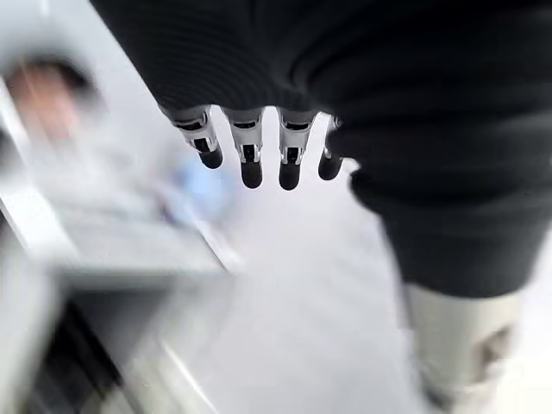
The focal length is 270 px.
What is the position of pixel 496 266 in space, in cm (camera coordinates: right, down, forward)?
(6.1, 1.2, 7.4)

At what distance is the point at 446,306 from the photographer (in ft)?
0.307

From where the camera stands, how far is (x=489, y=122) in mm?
47

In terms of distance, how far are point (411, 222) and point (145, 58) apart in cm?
7.7

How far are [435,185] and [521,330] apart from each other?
0.468 meters

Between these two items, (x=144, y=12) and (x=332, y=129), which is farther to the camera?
(x=332, y=129)

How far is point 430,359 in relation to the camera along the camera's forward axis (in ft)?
0.438

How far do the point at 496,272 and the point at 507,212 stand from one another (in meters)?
0.025

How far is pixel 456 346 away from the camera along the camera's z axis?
11.4 cm

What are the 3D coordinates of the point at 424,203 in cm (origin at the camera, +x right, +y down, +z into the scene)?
(3.6, -0.5, 6.5)

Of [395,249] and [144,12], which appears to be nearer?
[144,12]

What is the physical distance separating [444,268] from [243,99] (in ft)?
0.253

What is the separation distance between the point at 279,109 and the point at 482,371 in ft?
0.505

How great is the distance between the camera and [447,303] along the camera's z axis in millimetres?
92

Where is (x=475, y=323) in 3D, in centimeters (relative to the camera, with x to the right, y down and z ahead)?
(7.2, 3.7, 9.7)

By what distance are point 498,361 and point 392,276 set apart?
0.389 metres

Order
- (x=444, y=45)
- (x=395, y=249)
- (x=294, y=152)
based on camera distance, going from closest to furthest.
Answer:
(x=444, y=45) → (x=395, y=249) → (x=294, y=152)

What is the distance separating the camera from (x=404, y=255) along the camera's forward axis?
0.276ft

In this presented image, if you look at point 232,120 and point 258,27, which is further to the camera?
point 232,120

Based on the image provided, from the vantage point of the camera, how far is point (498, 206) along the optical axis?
60mm

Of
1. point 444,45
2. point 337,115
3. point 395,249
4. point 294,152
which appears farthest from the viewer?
point 294,152

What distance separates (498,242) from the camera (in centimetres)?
6.7

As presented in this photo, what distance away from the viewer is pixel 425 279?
0.287ft
